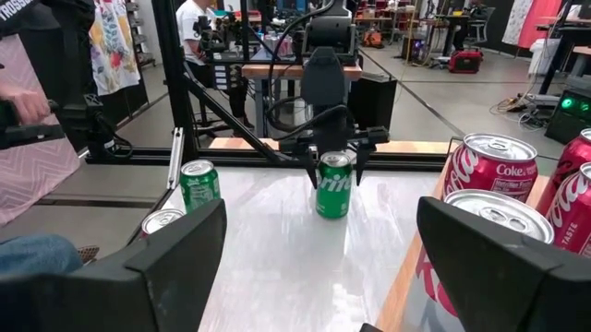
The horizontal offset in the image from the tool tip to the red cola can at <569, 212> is nineteen centimetres right.
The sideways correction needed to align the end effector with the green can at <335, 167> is six centimetres right.
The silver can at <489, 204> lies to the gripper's right.
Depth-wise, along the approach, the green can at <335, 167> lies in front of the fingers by forty centimetres.
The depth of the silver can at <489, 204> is eighteen centimetres.
